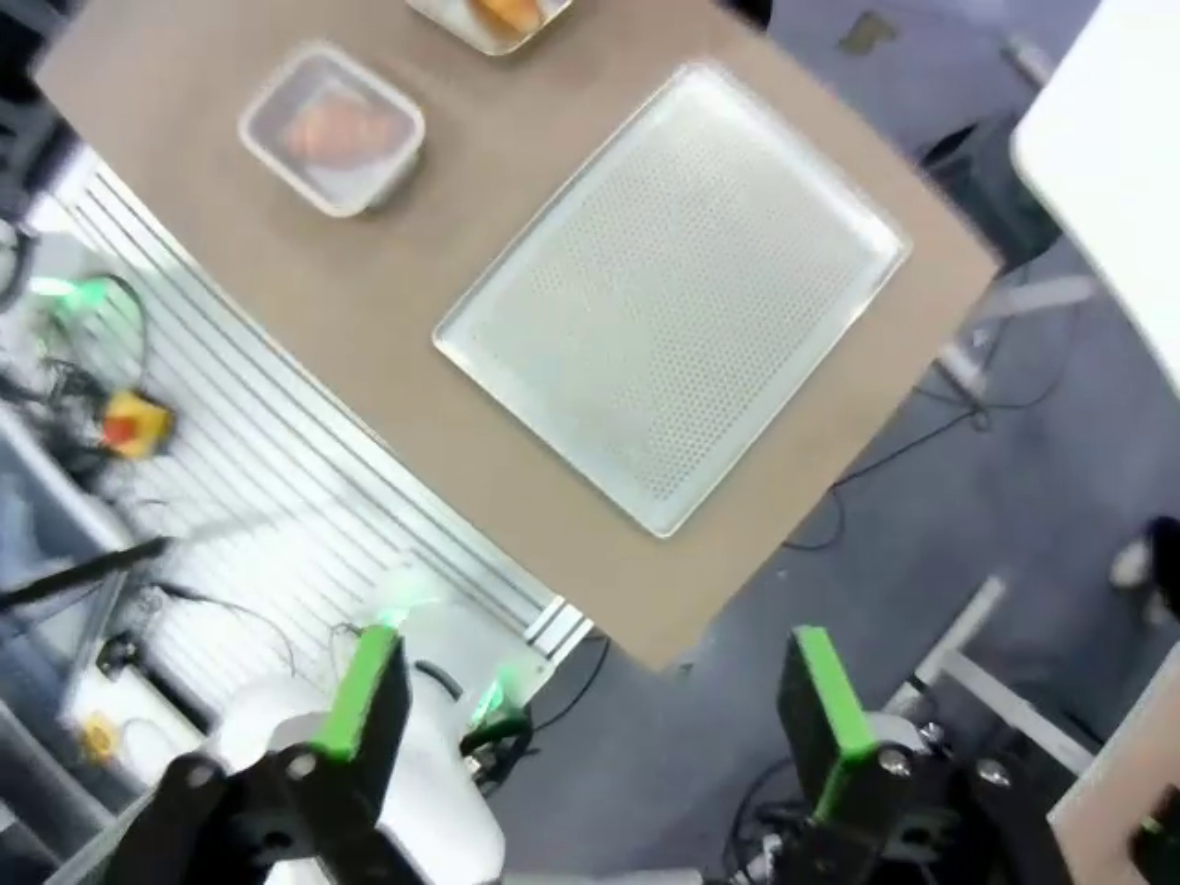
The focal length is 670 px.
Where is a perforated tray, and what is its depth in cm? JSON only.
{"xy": [677, 290], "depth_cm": 64.0}
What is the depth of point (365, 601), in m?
0.806
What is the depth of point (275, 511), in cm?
79.9
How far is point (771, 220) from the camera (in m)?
0.634
